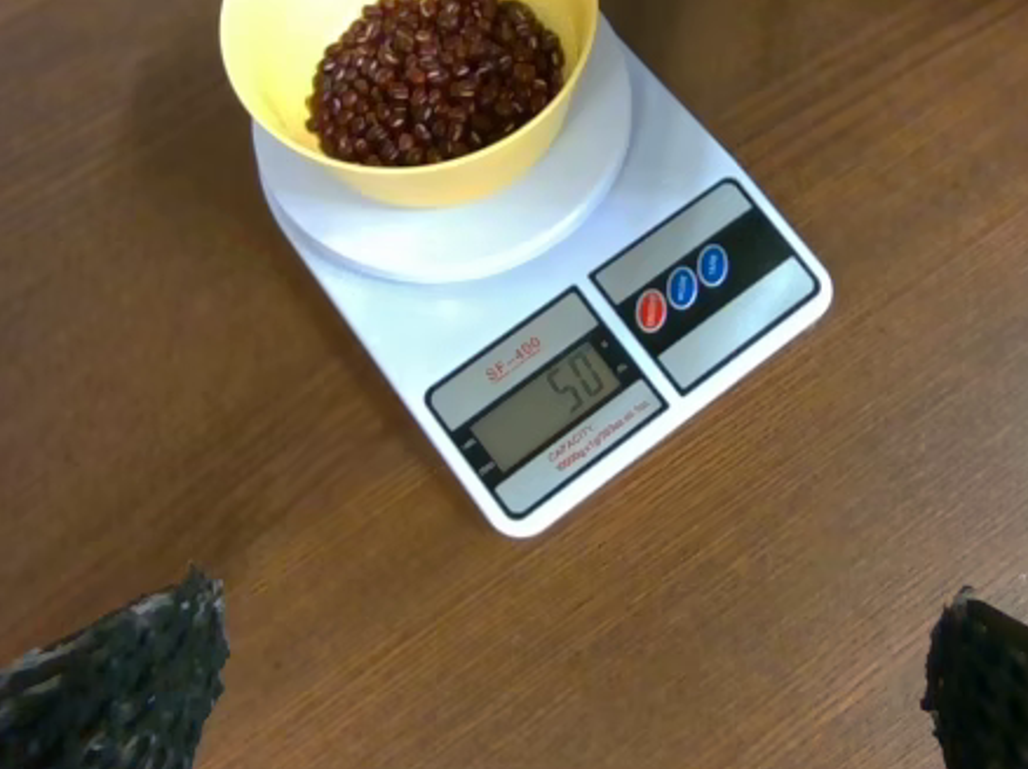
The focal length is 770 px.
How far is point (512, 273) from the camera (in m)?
0.28
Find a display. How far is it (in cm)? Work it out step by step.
Location: (573, 383)
Opposite edges: (486, 447), (604, 363)
Apparent span = sqrt((604 - 486)^2 + (447 - 363)^2) = 145 px
True span ≈ 5.1 cm
Depth = focal length * true span / apparent span = 770 * 5.1 / 145 = 27.1 cm
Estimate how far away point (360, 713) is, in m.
0.26
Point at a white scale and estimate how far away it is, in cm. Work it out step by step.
Location: (569, 305)
Opposite edges: (370, 351), (687, 113)
Apparent span = sqrt((687 - 370)^2 + (351 - 113)^2) = 396 px
True span ≈ 15.1 cm
Depth = focal length * true span / apparent span = 770 * 15.1 / 396 = 29.4 cm
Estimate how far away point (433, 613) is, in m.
0.27
